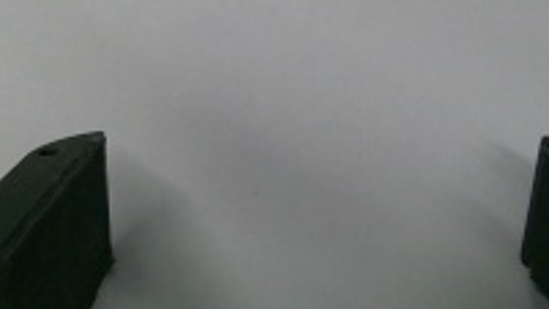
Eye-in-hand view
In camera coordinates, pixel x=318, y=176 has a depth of 112 mm.
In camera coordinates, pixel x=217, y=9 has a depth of 129 mm.
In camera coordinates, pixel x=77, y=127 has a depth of 116 mm.
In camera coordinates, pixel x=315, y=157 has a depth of 114 mm.
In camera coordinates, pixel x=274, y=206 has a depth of 109 mm.
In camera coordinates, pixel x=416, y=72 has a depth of 123 mm.
